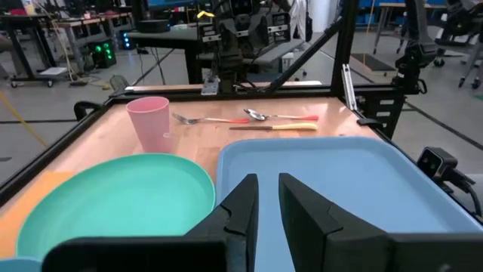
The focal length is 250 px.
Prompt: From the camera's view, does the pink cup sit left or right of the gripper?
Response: Left.

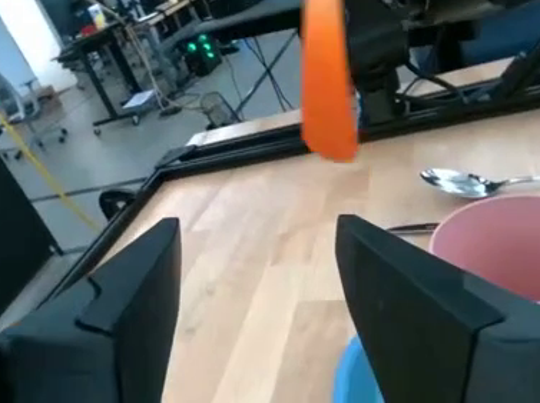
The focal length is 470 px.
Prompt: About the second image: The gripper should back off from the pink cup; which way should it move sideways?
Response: Left.

